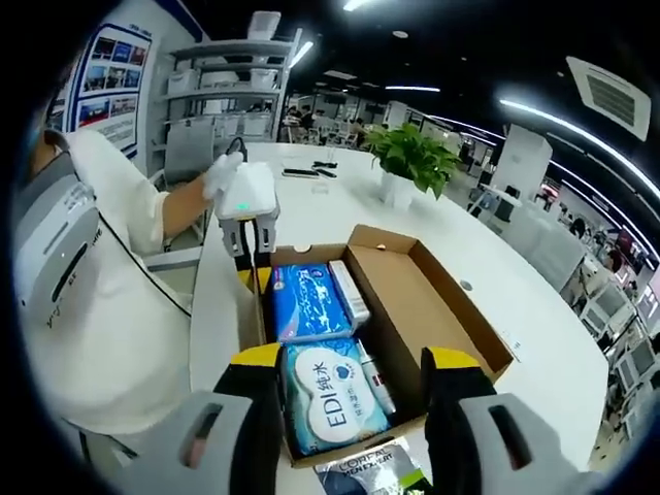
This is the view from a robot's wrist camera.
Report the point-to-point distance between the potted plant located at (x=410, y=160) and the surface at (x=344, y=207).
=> 0.290 m.
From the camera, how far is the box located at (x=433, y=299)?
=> 0.353 m.
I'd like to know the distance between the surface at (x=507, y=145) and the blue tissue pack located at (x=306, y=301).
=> 5.927 m.
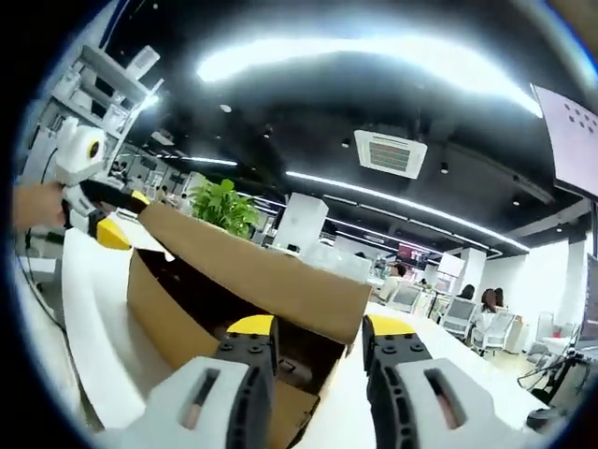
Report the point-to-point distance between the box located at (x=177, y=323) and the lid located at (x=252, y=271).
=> 0.099 m.
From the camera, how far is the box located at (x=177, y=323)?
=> 0.128 m.
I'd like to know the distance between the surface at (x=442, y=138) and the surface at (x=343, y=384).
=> 2.708 m.
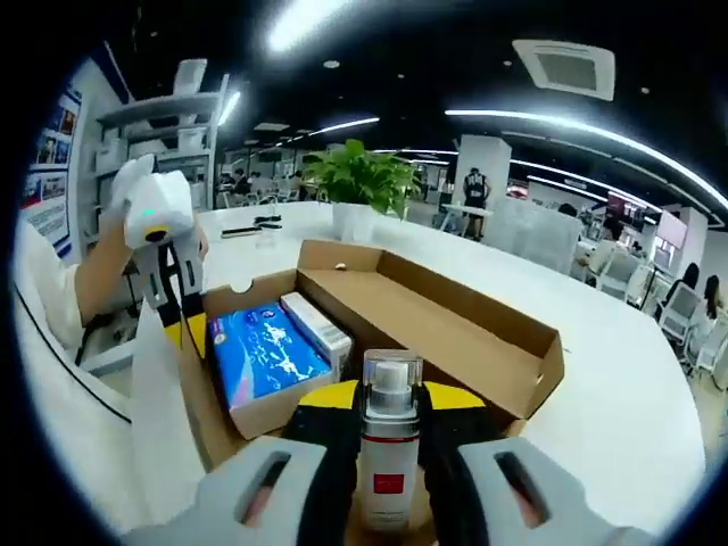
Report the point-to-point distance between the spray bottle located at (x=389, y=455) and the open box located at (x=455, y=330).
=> 0.181 m.
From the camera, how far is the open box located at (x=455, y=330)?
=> 0.251 m.
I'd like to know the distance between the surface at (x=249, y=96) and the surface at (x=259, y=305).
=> 4.679 m.
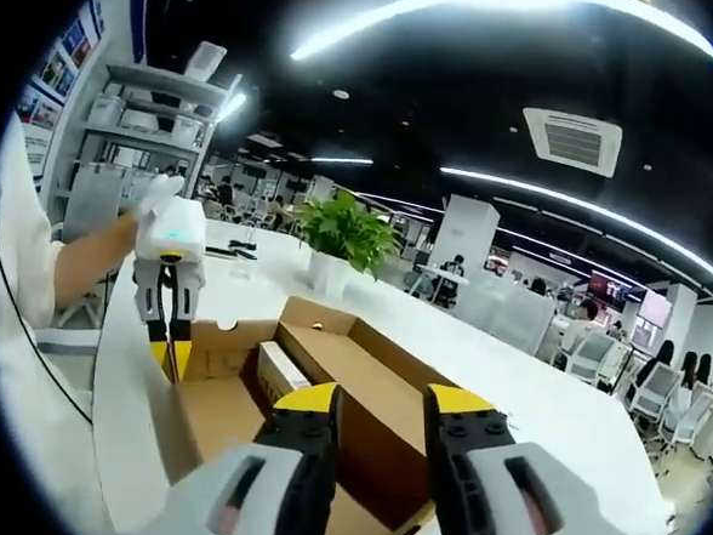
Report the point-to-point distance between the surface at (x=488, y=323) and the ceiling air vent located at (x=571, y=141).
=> 2.073 m.
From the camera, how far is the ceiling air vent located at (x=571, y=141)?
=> 1.529 m.
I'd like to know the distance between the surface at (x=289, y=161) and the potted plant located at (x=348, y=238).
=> 4.917 m.
